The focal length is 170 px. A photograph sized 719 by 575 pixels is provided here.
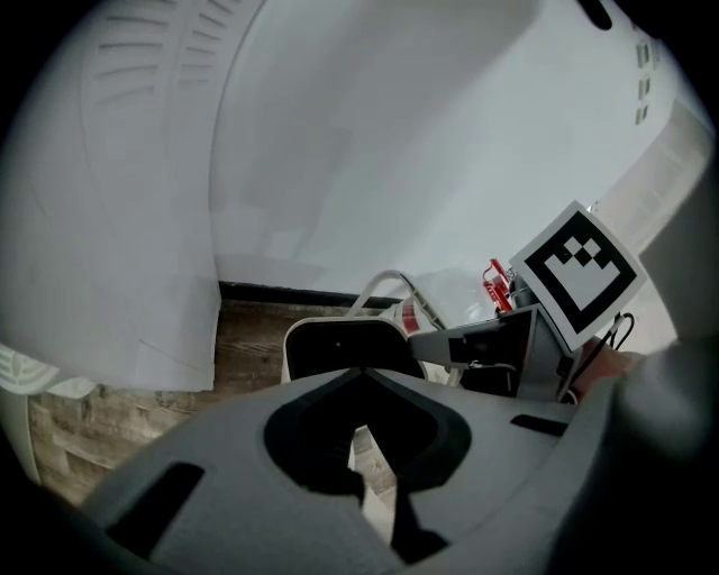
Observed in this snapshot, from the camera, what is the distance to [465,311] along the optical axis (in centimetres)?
44.5

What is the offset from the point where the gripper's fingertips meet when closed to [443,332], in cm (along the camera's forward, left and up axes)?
(1.8, -6.0, 1.6)

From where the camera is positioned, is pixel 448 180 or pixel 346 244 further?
pixel 346 244

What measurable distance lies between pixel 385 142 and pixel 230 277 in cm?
47.0

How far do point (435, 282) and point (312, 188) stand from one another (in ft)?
1.582

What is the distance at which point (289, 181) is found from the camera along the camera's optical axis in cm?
23.5

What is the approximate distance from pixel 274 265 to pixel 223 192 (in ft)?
0.704

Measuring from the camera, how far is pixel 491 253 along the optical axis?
566mm

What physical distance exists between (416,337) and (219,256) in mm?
426

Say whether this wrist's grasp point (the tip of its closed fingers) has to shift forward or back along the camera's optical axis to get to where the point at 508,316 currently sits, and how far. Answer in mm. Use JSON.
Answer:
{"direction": "back", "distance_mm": 24}

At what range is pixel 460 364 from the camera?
113 mm

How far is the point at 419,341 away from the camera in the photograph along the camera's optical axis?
0.498 ft

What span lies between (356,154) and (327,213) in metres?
0.122

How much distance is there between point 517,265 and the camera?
82 millimetres

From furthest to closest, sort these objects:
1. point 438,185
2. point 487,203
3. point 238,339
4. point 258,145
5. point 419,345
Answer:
point 238,339, point 487,203, point 438,185, point 258,145, point 419,345

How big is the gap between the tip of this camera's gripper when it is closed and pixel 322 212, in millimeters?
286

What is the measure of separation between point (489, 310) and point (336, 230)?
1.463ft

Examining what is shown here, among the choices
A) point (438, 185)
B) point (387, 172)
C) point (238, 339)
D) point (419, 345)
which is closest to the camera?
point (419, 345)

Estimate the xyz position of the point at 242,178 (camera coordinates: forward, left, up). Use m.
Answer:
(0.205, 0.181, 0.169)

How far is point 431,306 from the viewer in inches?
6.62

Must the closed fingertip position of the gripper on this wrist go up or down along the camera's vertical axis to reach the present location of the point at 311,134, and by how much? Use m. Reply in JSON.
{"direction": "up", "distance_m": 0.264}

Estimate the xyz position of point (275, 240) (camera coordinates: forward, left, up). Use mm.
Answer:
(334, 178, 98)

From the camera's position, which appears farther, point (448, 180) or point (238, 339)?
point (238, 339)

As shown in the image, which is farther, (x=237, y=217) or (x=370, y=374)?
(x=237, y=217)

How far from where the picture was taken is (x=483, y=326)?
0.329 feet

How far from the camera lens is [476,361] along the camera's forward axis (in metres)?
0.103

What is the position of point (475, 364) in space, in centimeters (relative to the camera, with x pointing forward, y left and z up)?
(10.4, -8.5, -5.7)
